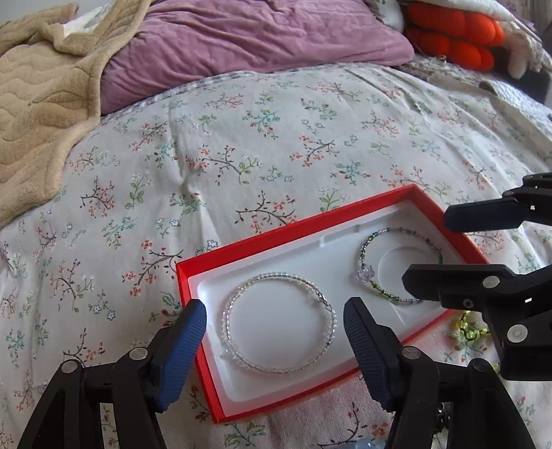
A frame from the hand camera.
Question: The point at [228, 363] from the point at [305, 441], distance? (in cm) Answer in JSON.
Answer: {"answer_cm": 7.3}

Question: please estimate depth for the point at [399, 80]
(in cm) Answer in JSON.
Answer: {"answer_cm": 36.8}

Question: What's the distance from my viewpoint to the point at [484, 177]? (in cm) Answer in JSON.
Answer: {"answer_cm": 23.9}

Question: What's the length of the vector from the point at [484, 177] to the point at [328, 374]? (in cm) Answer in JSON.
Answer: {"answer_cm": 31.0}

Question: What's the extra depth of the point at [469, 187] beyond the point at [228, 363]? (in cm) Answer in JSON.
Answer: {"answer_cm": 11.4}

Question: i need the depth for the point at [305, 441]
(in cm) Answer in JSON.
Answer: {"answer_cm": 11.4}

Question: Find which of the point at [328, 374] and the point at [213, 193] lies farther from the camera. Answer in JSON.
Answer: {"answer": "point at [213, 193]"}

